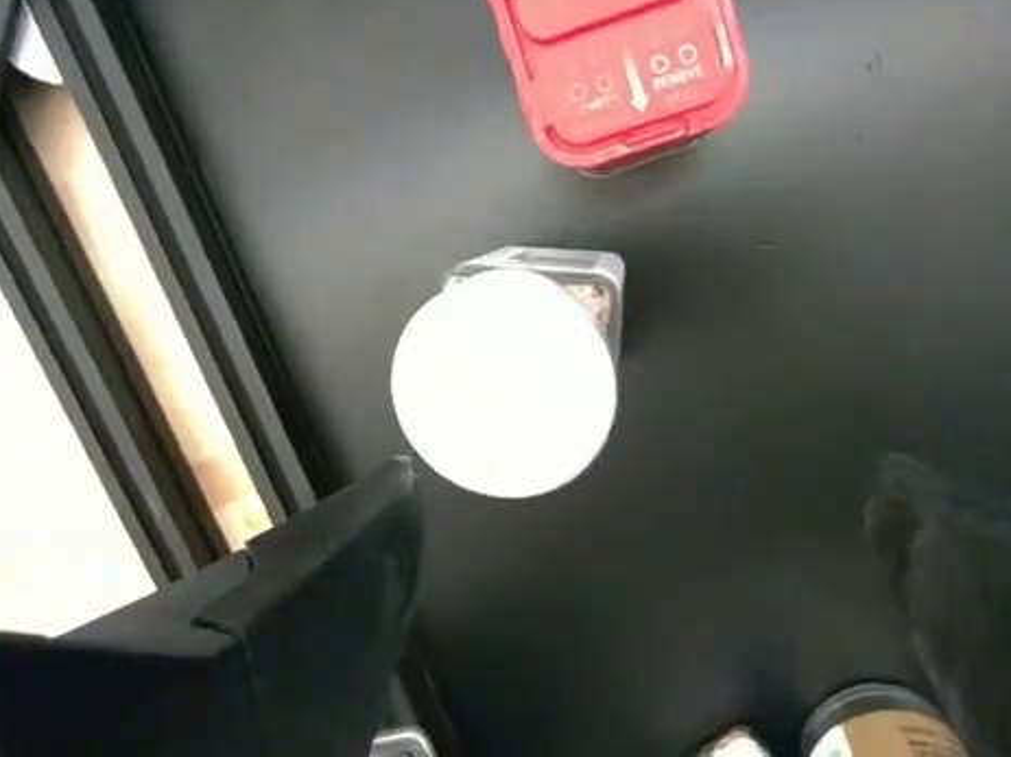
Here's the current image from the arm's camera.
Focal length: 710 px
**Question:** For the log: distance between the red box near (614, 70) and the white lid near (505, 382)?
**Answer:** 7.7 cm

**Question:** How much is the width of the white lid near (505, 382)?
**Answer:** 4.5 cm

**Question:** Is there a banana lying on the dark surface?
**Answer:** No, there's no banana.

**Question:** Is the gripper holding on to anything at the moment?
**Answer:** No, its dark fingers are open and not gripping anything.

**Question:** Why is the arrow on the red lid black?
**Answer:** It's actually white.

